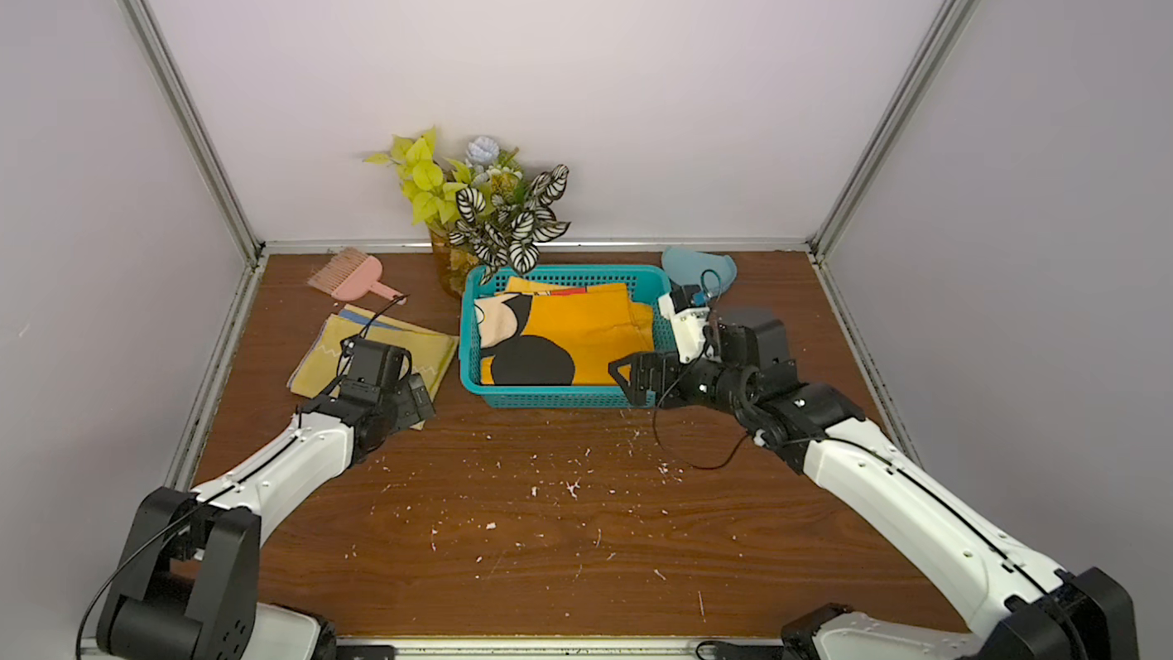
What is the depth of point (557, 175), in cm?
99.2
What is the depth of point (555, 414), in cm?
99.0
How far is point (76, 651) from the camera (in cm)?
41.5
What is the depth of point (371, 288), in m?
1.160
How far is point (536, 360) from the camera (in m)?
0.982
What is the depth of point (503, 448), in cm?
95.7
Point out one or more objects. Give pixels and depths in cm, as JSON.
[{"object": "artificial potted plant", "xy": [488, 210], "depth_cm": 93.6}]
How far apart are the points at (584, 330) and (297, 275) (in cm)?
58.5
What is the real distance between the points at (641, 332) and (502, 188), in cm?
33.1
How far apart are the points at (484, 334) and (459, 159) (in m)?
0.295
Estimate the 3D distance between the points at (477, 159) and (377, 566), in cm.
63.4
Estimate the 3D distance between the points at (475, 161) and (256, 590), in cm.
71.2
